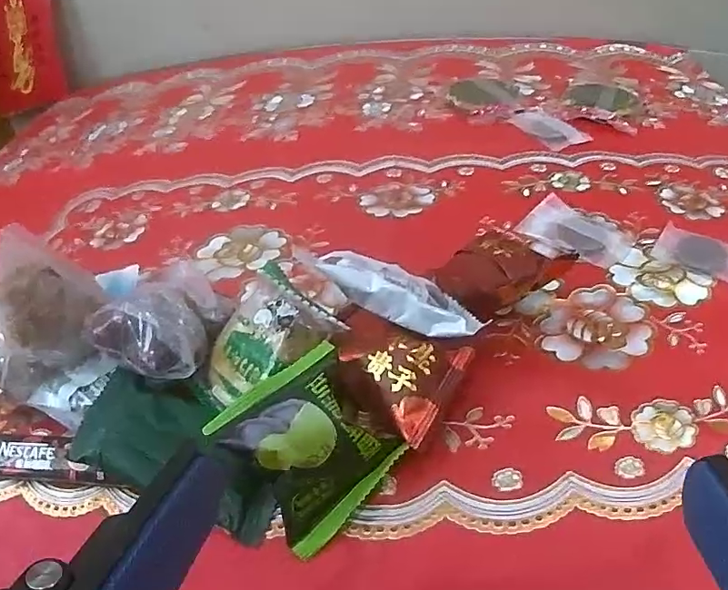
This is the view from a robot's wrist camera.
The depth of the red flowered cloth at (640, 534) is 18 centimeters.
Looking at the red pouch at (399, 384) and the point at (86, 131), the camera sits closer to the red pouch at (399, 384).
Out of the point at (13, 481) and the green packet at (313, 452), the one further from the camera is the point at (13, 481).
Of the point at (264, 570) and the point at (305, 22), the one farther from the camera is the point at (305, 22).
For the point at (685, 585) versus the point at (119, 41), closer to the camera is the point at (685, 585).
